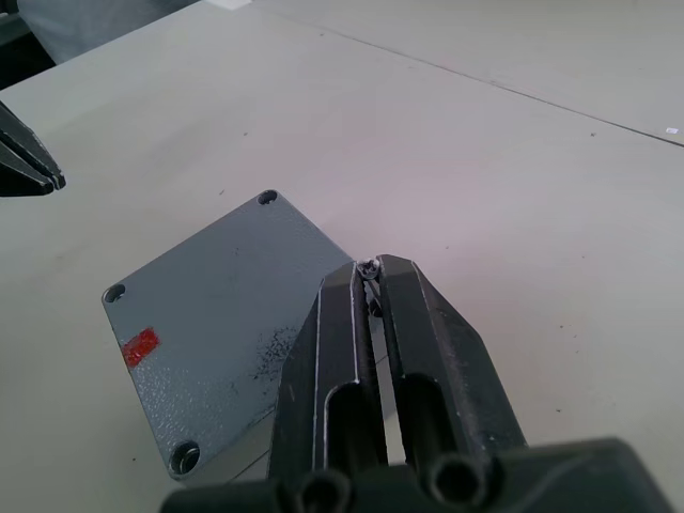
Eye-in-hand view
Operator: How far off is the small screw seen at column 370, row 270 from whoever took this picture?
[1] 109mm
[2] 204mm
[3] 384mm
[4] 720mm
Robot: 1
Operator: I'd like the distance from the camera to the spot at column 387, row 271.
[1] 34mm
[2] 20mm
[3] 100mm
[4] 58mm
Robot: 3
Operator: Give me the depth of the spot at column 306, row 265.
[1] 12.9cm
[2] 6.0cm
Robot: 1
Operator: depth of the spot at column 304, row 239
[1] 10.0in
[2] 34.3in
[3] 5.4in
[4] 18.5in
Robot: 3
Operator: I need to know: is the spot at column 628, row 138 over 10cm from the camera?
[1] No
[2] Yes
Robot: 2
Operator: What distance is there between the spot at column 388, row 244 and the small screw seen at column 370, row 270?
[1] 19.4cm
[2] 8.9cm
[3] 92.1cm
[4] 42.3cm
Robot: 2
